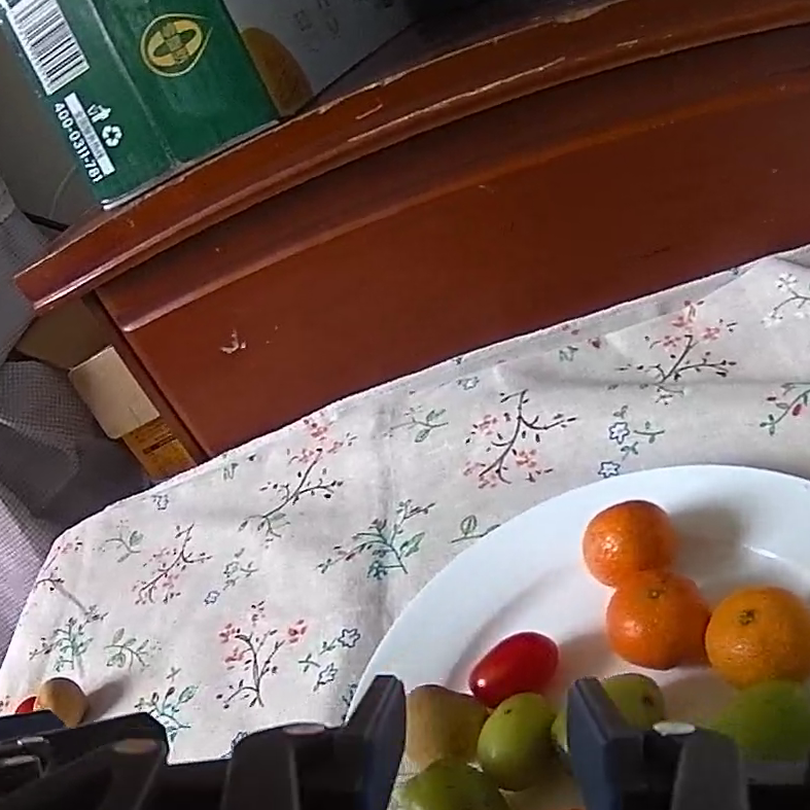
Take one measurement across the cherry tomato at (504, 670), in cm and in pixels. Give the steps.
Physical size ≈ 3.1 cm
Opposite edges: (468, 681), (559, 654)
Size in pixels = √((559 − 468)² + (681 − 654)²) = 95 px
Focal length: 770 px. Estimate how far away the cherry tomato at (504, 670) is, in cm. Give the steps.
Distance from the camera = focal length × physical size ÷ size in pixels = 770 × 3.1 ÷ 95 = 25.1 cm
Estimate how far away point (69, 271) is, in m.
0.347
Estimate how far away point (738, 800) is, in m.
0.077
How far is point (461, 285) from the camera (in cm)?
37.7
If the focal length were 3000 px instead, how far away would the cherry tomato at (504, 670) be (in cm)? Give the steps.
Distance from the camera = focal length × physical size ÷ size in pixels = 3000 × 3.1 ÷ 95 = 97.9 cm
